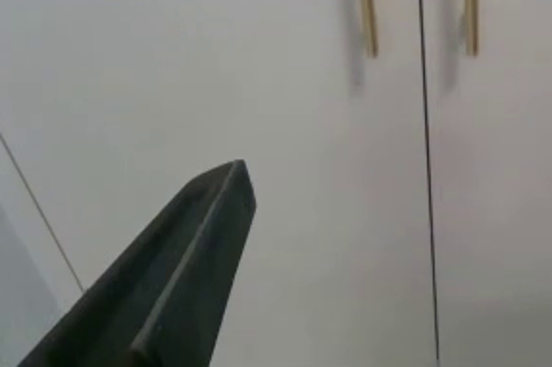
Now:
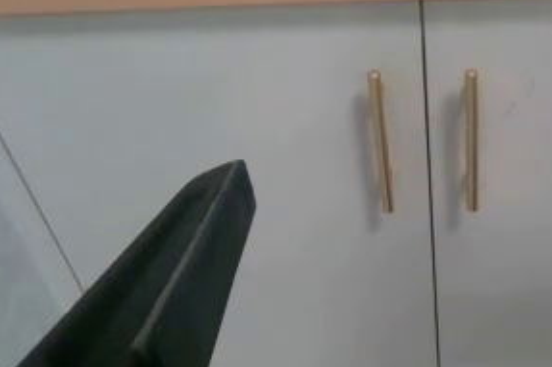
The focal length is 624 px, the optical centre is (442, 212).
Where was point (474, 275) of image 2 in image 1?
[474, 152]
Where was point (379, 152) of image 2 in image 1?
out of view
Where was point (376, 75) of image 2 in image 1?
out of view
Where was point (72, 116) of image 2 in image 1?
out of view
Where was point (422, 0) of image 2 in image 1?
out of view
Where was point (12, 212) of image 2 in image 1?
out of view
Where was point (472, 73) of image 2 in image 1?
out of view
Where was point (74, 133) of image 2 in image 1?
out of view
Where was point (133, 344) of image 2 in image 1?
on the gripper
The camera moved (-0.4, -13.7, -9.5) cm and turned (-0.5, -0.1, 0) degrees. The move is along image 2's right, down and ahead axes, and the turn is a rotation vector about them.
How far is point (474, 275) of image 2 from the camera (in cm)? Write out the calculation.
In image 1: (474, 152)
Lens distortion: small
Corrected for the turn = (474, 152) rotated by (0.5, 0.1, 0) degrees = (475, 146)
Disparity in y = 146 - 275 = -129 px
Pixels from centre = 146 - 212 = -66 px
Depth = (focal length · move down - pixels from centre · move ahead) / disparity = (624 · (-13.7) - (-66) · (-9.5)) / (-129) = (-8548.8 - 627) / (-129) = -9175.8 / (-129) = 71.1 cm
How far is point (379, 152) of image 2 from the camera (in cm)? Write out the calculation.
In image 1: out of view, so can't triangulate
Estimated depth ≈ 56.3 cm
